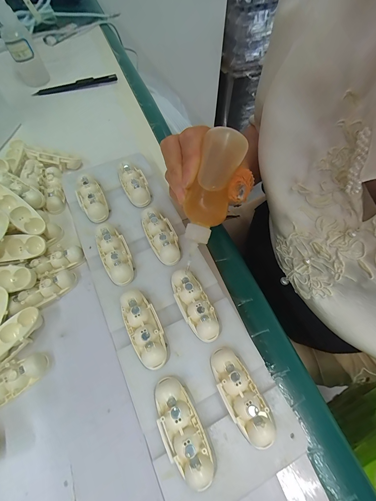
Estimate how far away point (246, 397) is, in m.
0.161
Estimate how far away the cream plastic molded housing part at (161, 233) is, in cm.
23.1
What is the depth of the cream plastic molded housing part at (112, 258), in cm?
22.0
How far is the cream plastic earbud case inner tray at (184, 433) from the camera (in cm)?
16.0
